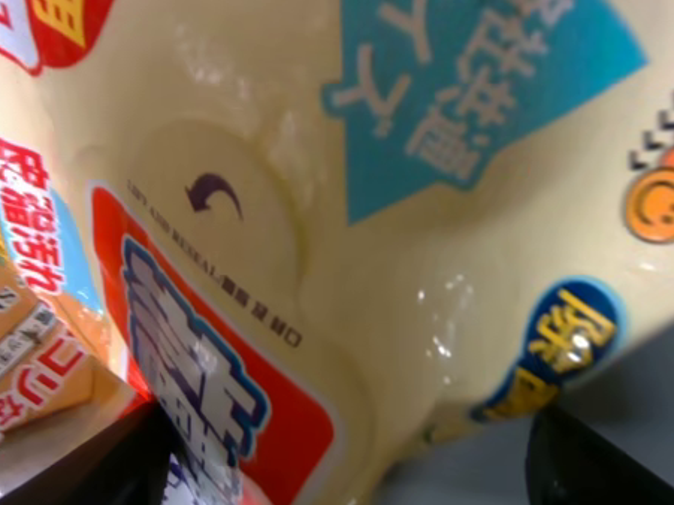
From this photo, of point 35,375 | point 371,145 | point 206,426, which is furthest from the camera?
point 35,375

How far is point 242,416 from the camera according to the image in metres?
0.07

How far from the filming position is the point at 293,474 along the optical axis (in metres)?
0.07

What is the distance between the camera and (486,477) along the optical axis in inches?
4.22

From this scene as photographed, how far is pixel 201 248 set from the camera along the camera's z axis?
6.1 cm

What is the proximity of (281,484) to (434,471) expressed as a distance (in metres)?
0.06

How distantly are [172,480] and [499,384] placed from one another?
0.228 feet

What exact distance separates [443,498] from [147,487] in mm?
66

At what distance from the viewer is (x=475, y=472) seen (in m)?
0.11

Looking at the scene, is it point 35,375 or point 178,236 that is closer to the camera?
point 178,236

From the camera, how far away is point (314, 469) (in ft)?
0.21

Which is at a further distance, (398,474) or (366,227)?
(398,474)

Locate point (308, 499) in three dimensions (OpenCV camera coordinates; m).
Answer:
(-0.004, 0.035, 0.067)

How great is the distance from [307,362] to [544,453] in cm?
5.3

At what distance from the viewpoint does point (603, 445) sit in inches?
2.88

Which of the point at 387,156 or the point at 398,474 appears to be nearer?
the point at 387,156

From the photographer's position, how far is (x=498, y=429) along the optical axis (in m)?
0.10

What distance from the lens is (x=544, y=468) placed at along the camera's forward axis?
8.6cm

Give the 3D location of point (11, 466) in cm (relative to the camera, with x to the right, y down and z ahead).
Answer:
(-6.3, 4.1, 9.3)

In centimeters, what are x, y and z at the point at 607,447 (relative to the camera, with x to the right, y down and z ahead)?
(4.1, 3.0, 7.3)

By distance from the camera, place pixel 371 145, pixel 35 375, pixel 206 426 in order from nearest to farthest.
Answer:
pixel 371 145 → pixel 206 426 → pixel 35 375

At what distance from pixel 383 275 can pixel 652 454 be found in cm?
7.9
